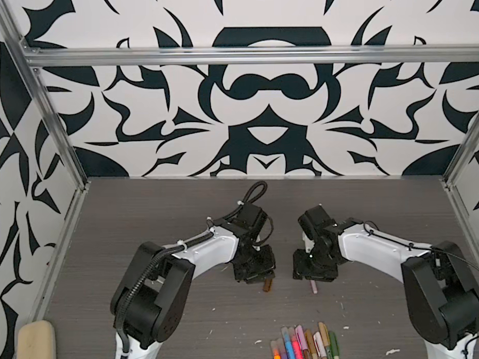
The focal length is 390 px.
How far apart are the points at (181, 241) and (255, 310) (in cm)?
40.5
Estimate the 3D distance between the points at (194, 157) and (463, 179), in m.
0.844
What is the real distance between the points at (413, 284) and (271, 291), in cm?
47.2
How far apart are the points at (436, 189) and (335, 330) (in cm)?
61.2
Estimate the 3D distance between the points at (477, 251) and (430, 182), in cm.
26.1
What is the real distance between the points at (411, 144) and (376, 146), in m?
0.105
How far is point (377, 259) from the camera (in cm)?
65.7
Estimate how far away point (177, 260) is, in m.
0.590
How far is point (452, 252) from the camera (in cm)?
57.0
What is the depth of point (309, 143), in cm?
118.1
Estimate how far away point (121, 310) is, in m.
0.569
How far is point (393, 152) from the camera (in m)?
1.206
